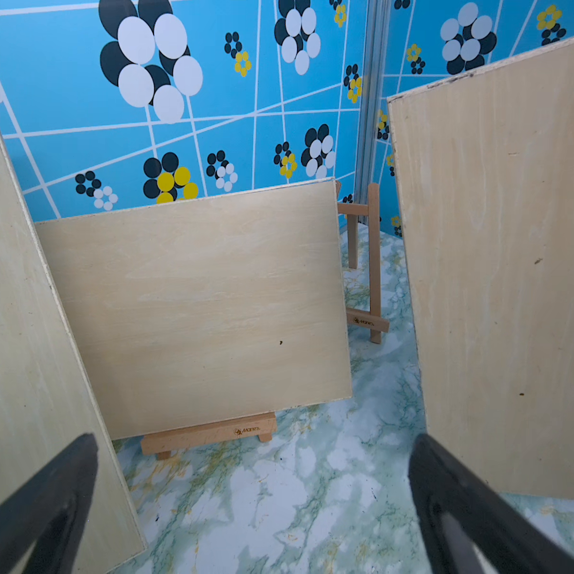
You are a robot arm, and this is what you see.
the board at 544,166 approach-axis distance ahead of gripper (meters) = 0.165
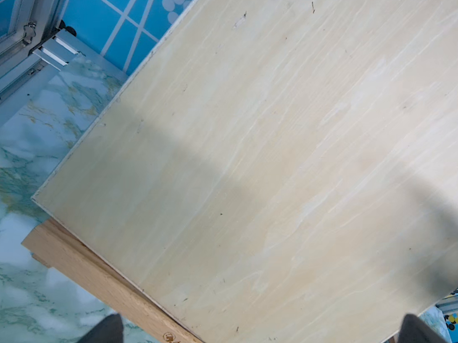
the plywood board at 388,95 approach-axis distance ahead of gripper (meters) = 0.118
